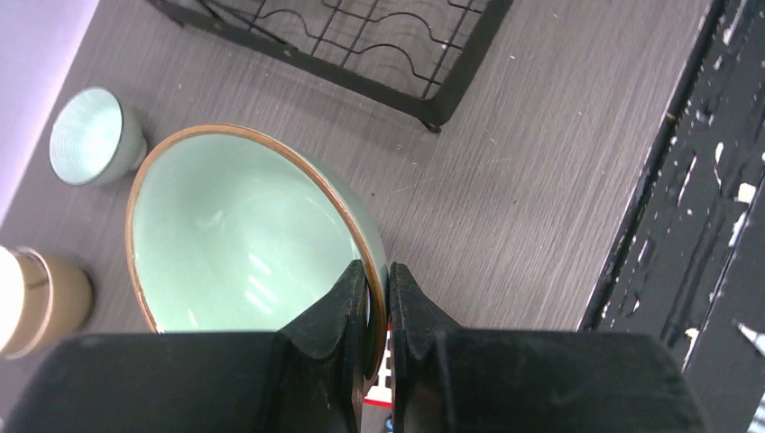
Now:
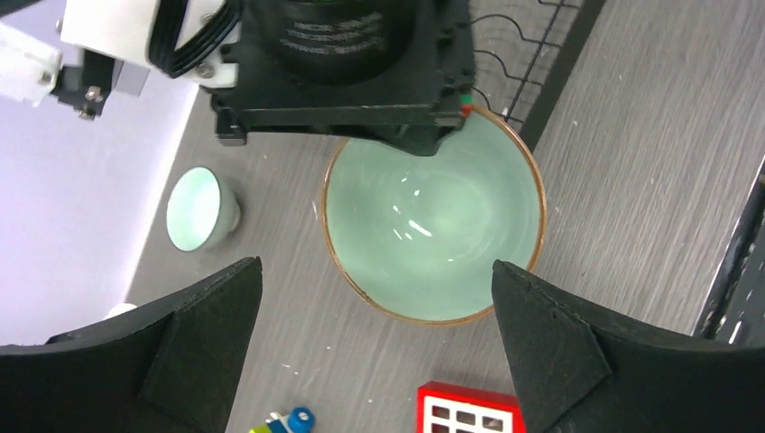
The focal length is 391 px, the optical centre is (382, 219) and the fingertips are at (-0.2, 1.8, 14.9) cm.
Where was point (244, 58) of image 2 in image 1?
out of view
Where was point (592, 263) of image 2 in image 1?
[523, 191]
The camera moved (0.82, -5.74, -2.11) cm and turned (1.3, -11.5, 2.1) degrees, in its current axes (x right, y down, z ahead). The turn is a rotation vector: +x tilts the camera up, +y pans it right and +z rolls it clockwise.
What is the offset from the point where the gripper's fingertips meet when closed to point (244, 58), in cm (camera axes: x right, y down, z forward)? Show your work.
In image 1: out of view, so can't triangulate
Depth ~ 13.6 cm
Right of the camera = (x - centre x) * depth / focal length = (244 - 382) * 13.6 / 391 = -4.8 cm
Down from the camera = (y - centre y) * depth / focal length = (58 - 219) * 13.6 / 391 = -5.6 cm
Offset = (right, down, depth) - fingertips = (-4.8, -5.6, 13.6) - (-0.2, 1.8, 14.9) = (-4.6, -7.4, -1.3) cm
If I closed now, would that point be between the fingertips? no
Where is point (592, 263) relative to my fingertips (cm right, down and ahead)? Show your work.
In image 1: (523, 191)
Lens distortion: small
Corrected for the turn = (523, 191) rotated by (-1.3, 11.5, -2.1) degrees = (619, 190)
Parallax in y = 190 - 263 = -73 px
Pixels from centre = 190 - 219 = -29 px
Depth = (focal length * move down - pixels from centre * move ahead) / parallax = (391 * (-5.74) - (-29) * (-2.11)) / (-73) = (-2244.34 - 61.19) / (-73) = -2305.53 / (-73) = 31.6 cm
Right of the camera ~ 17.2 cm
Down from the camera ~ 3.6 cm
Offset = (right, down, depth) - fingertips = (17.2, 3.6, 31.6) - (-0.2, 1.8, 14.9) = (17.4, 1.8, 16.7) cm
If I closed now, would that point be between the fingertips? no
